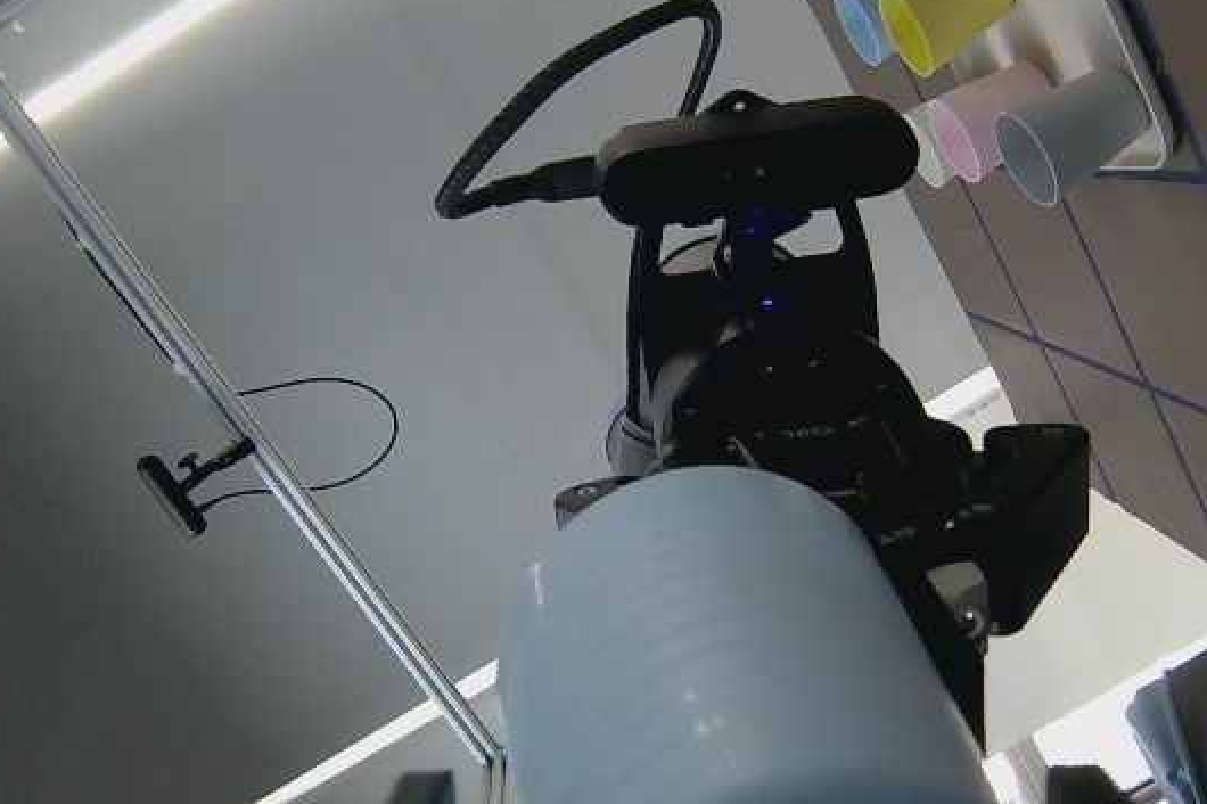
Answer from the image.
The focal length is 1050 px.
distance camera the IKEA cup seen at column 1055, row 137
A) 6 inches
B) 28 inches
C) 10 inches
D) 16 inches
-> B)
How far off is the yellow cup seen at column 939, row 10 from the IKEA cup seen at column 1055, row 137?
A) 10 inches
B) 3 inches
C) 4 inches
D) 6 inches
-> D)
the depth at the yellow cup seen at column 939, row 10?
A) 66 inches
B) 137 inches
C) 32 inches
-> C)
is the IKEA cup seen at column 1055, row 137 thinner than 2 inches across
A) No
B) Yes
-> A)
